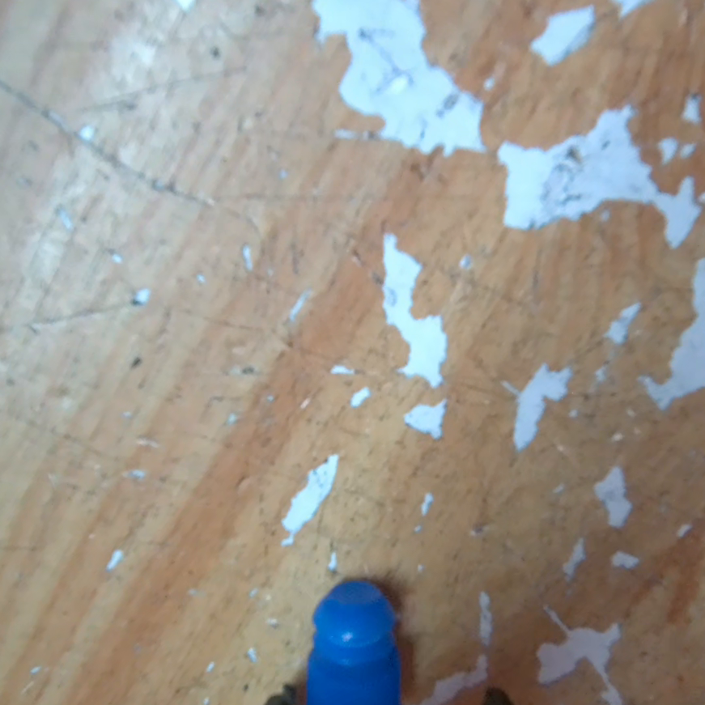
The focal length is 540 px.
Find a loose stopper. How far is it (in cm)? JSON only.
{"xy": [351, 679], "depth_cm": 8.8}
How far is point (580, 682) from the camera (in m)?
0.11
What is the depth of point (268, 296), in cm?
8.4
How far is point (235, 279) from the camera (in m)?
0.08
